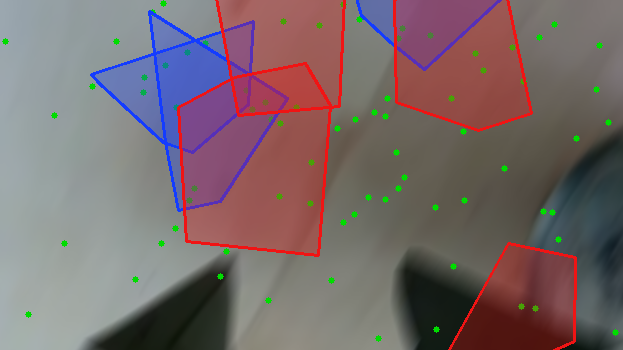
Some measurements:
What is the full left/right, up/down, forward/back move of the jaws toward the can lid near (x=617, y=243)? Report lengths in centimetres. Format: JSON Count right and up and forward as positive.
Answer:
{"right_cm": 8.3, "up_cm": 0.7, "forward_cm": 0.4}
